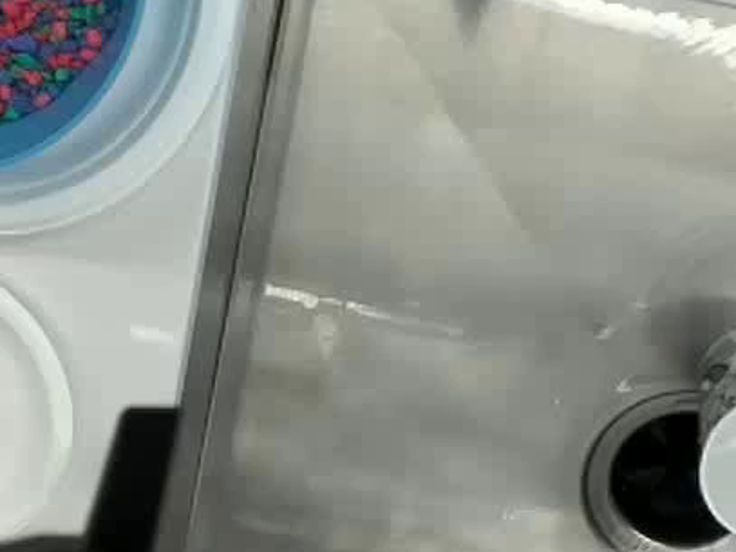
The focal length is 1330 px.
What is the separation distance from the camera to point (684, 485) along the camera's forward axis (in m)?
0.780

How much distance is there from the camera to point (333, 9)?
0.712m

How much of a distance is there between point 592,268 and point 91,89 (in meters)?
0.329

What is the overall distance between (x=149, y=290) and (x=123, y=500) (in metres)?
0.465

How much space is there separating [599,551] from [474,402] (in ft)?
0.392

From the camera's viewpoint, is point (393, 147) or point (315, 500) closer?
point (393, 147)

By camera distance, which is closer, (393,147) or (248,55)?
(248,55)

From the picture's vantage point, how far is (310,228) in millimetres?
752

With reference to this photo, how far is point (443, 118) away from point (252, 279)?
0.143m

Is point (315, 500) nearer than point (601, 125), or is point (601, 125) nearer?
point (601, 125)

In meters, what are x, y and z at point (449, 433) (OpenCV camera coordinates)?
(0.047, 0.093, 0.782)

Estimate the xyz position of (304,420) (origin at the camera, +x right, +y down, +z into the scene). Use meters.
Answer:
(-0.038, 0.087, 0.787)

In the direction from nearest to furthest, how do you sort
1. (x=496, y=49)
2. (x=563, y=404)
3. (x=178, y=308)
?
(x=178, y=308) → (x=496, y=49) → (x=563, y=404)

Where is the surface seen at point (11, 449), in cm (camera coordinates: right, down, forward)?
(-16.9, 8.2, 61.6)

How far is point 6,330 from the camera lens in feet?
1.955

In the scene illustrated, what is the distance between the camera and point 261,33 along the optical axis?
2.067 ft

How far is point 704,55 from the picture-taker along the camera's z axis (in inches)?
27.75

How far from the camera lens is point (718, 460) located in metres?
0.650

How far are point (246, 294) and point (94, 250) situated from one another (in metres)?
0.189

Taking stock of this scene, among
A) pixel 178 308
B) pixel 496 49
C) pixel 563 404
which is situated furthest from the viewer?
pixel 563 404

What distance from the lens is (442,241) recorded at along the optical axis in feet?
2.453

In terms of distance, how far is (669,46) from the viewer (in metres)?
0.705

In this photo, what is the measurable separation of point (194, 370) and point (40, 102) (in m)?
0.182
